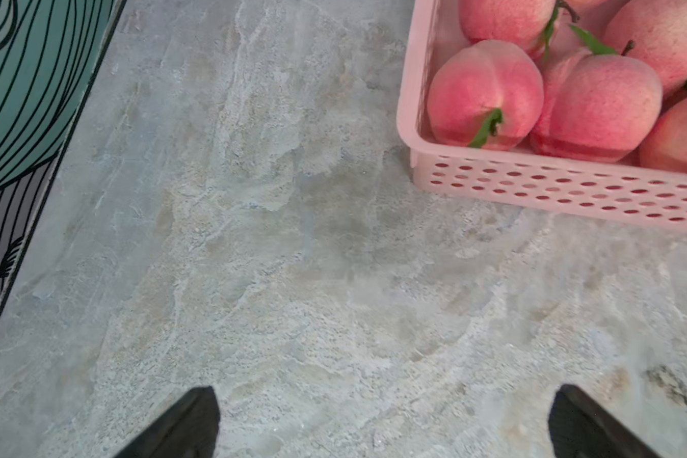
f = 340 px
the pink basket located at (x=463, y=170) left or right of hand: Right
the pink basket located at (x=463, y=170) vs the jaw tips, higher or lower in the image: Higher
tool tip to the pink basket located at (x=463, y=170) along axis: 14.2 centimetres
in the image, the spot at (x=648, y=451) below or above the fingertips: Below
